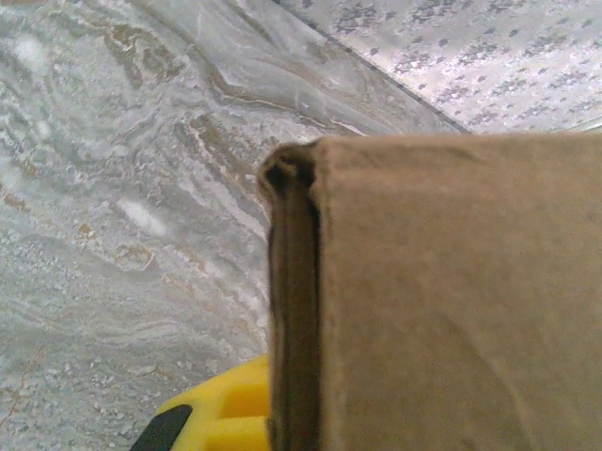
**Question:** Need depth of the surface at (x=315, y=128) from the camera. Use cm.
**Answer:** Maybe 37.0 centimetres.

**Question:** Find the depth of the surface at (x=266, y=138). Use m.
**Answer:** 0.319 metres.

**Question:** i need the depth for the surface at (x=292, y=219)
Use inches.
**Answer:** Estimated at 2.3 inches.

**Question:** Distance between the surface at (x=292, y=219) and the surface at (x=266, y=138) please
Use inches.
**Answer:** Somewhere around 10.7 inches.

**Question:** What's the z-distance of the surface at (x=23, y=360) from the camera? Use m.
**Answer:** 0.173 metres from the camera.

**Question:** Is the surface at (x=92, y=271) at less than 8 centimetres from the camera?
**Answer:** no

